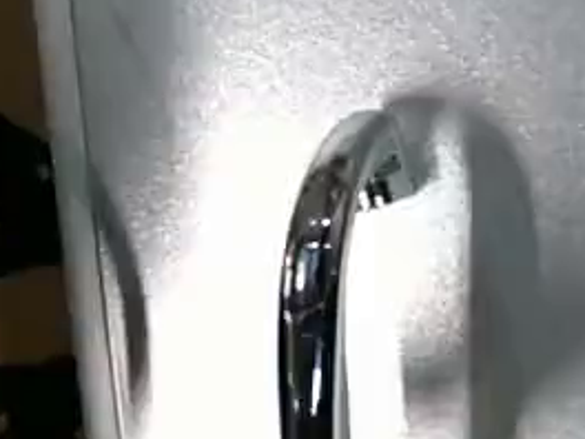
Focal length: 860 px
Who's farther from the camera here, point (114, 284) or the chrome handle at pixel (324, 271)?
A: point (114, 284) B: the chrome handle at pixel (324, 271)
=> A
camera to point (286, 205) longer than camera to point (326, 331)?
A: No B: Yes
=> B
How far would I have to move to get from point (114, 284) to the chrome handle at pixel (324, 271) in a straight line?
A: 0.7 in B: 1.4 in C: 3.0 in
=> C
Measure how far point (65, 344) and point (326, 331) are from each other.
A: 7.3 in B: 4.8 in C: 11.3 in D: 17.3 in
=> C
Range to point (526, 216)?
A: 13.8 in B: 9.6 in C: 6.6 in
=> C
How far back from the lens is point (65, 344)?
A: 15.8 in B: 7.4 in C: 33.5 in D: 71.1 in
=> A
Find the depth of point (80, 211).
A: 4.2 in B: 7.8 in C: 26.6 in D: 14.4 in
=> B
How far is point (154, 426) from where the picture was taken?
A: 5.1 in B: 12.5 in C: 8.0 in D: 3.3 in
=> C
